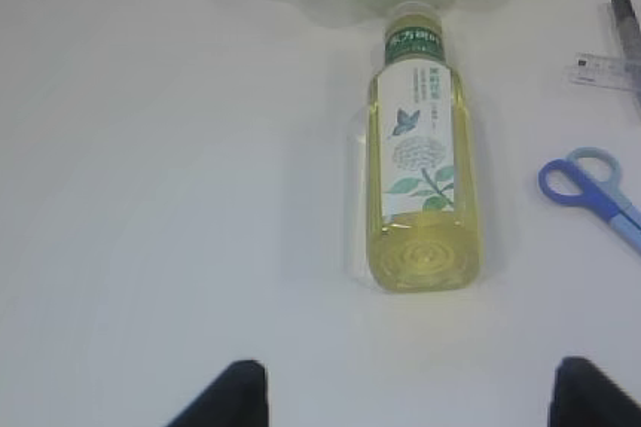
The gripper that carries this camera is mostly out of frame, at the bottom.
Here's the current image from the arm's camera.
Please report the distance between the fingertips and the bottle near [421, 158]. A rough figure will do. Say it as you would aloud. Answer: Twenty-eight centimetres.
